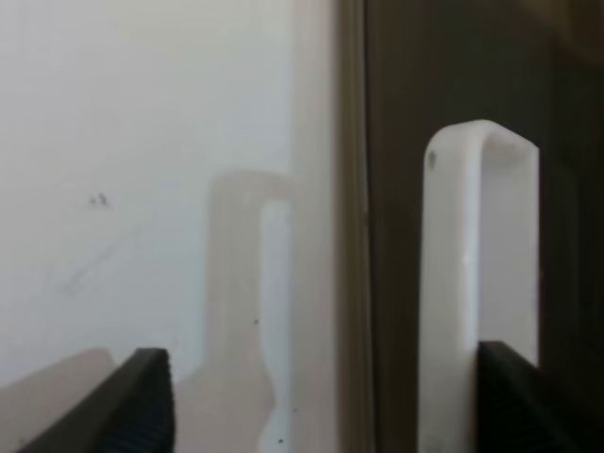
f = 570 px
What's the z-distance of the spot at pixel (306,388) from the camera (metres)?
0.166 m
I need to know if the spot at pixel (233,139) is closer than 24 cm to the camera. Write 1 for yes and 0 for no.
1
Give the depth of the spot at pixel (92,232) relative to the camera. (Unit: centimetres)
12.6 cm
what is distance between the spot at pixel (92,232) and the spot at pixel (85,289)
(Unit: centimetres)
1.2 cm
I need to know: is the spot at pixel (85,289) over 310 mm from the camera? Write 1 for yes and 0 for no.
0
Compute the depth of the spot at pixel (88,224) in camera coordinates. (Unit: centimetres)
12.6 cm
